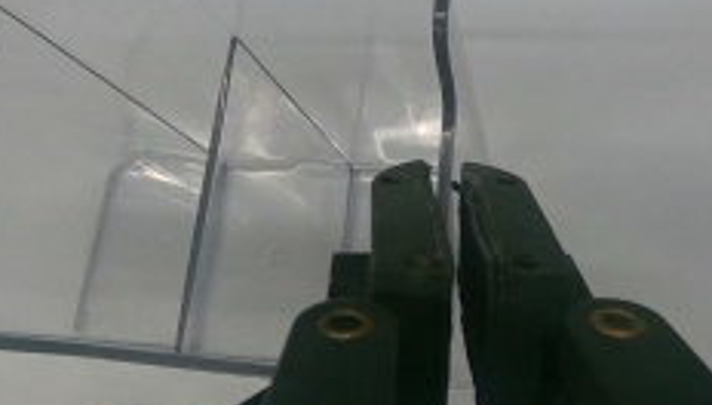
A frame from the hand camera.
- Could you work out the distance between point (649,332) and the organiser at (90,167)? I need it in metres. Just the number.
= 0.194
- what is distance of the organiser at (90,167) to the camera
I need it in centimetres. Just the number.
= 22.1
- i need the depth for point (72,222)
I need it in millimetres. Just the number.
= 218
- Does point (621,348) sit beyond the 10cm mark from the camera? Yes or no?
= No
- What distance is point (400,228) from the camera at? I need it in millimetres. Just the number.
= 90
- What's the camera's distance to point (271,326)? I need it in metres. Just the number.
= 0.191
